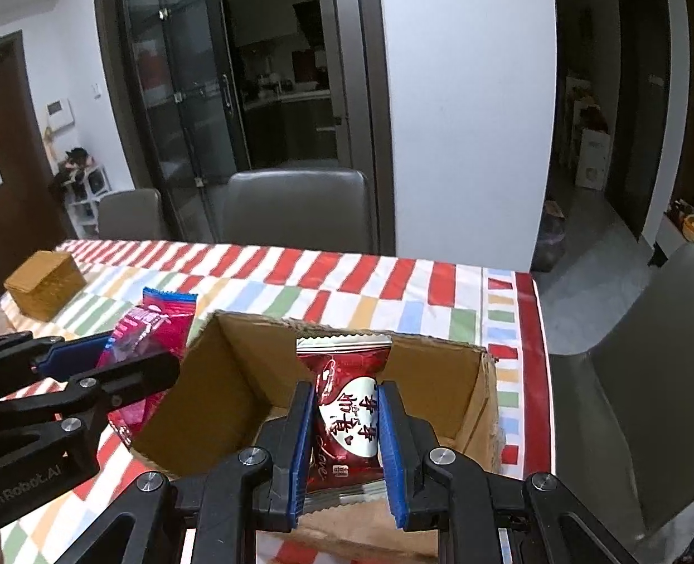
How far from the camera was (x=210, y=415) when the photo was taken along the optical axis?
0.921ft

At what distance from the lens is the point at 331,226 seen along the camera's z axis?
72.8cm

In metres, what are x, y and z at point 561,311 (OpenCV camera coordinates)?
(1.051, 0.132, 1.452)

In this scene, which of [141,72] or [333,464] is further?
[141,72]

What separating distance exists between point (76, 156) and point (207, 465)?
2.357m

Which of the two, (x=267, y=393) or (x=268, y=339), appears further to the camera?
(x=267, y=393)

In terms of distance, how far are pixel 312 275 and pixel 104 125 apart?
196.2cm

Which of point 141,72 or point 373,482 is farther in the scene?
point 141,72

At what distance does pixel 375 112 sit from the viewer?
116.2 cm

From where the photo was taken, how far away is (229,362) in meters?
0.310

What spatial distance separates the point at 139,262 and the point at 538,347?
0.819 m

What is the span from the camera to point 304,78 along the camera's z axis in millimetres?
3278

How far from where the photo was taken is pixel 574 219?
7.179 feet

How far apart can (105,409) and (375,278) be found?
0.490 meters

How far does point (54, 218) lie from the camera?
5.466 feet

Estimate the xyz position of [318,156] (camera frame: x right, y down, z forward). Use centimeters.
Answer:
(-29.2, -129.7, 339.6)

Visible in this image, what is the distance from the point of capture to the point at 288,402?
1.142 ft

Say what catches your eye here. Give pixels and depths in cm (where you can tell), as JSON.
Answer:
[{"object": "table", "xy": [510, 384], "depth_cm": 36.6}, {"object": "dark red snack packet", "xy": [345, 411], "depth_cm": 10.4}, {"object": "gold woven box", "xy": [45, 277]}, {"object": "pink packet", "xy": [145, 344], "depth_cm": 13.3}]
